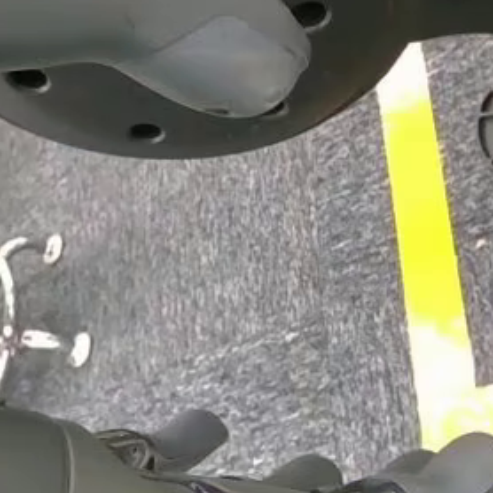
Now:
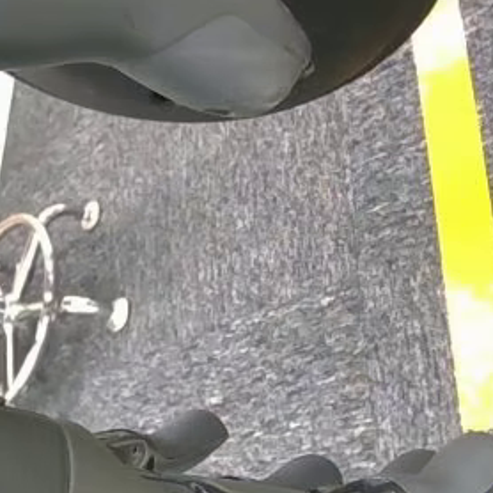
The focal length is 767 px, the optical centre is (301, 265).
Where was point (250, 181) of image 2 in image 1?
[215, 217]
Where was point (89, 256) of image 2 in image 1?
[51, 290]
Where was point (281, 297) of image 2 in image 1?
[245, 332]
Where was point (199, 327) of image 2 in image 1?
[162, 362]
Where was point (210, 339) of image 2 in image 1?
[173, 375]
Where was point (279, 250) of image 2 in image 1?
[243, 286]
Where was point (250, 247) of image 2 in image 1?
[215, 283]
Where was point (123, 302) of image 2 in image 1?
[84, 337]
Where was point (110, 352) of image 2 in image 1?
[71, 387]
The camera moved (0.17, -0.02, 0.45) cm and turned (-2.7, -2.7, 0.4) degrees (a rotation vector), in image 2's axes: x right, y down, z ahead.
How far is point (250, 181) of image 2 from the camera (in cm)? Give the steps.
In image 1: (215, 217)
Lens distortion: small
With the camera's turn undone = (215, 217) rotated by (2.7, 2.7, -0.4) degrees = (251, 181)
Shift in x = 251 - 250 = 1 px, too small to triangulate
Estimated depth ≈ 111.8 cm
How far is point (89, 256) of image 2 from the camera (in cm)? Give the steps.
In image 1: (51, 290)
Lens distortion: small
With the camera's turn undone = (51, 290) rotated by (2.7, 2.7, -0.4) degrees = (91, 255)
Shift in x = 91 - 89 = 2 px, too small to triangulate
Estimated depth ≈ 141.5 cm
